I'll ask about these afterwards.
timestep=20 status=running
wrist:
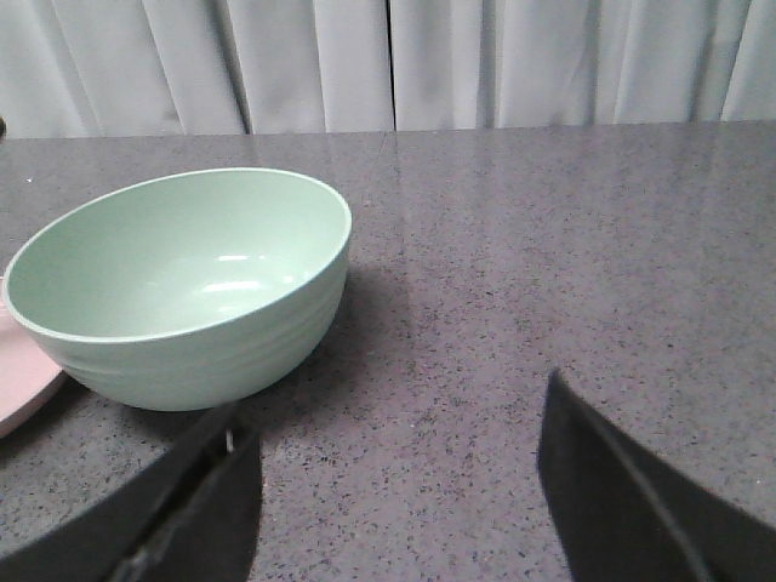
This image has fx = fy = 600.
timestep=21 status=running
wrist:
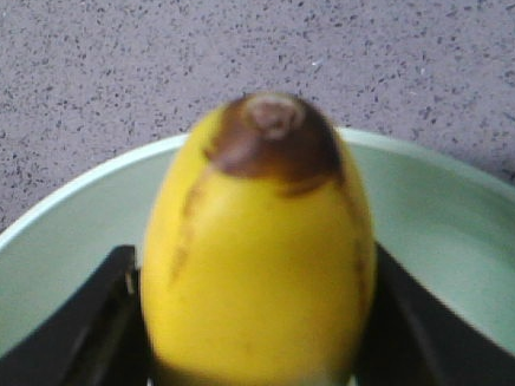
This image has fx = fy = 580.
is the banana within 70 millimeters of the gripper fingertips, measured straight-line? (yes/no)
yes

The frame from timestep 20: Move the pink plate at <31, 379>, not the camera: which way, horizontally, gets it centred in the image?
right

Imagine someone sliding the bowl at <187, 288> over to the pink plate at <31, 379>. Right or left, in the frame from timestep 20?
left

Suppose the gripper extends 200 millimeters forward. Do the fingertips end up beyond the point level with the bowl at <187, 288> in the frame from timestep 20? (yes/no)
no

